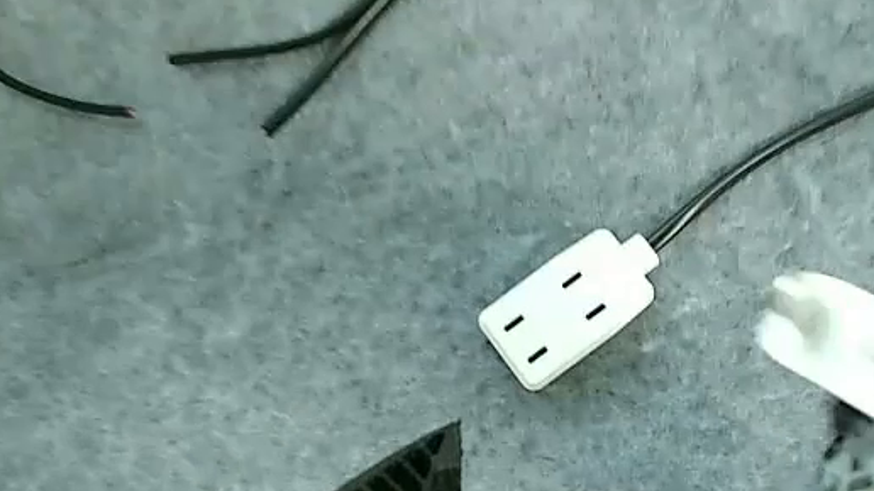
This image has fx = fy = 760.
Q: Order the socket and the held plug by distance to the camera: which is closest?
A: held plug
